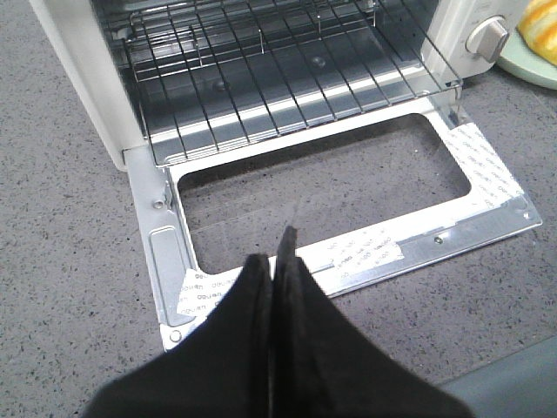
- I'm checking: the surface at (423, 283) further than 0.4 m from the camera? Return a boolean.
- False
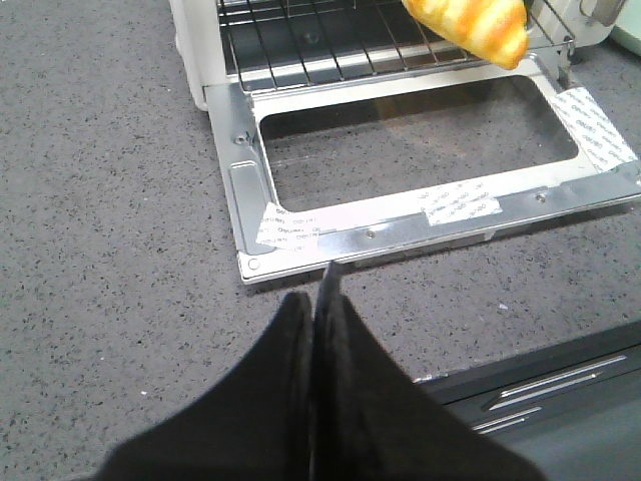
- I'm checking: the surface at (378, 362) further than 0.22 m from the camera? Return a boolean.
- False
